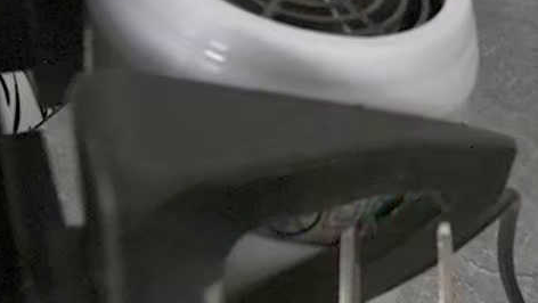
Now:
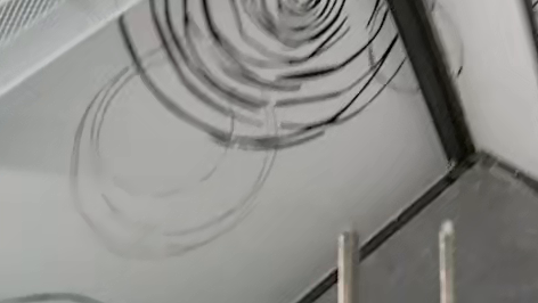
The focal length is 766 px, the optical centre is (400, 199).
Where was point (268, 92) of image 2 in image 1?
out of view
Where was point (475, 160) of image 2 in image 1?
out of view
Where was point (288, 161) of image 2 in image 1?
out of view
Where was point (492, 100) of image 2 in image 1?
out of view
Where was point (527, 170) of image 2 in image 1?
out of view
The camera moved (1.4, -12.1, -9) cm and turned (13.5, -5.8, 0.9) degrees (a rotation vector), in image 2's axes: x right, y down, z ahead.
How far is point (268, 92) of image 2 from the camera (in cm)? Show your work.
In image 1: out of view, so can't triangulate
Estimated depth ≈ 76.3 cm
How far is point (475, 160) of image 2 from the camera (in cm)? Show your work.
In image 1: out of view, so can't triangulate
Estimated depth ≈ 88.5 cm
